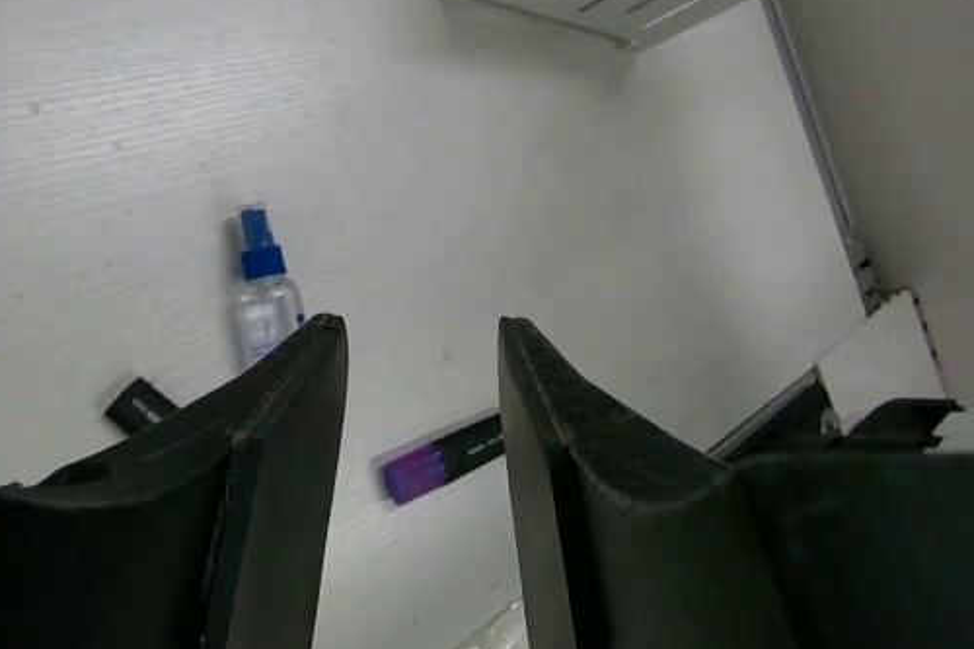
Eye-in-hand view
* **side shift to align with the purple highlighter:** Right: 0.009 metres.
* **axial distance tip to the purple highlighter:** 0.108 metres.
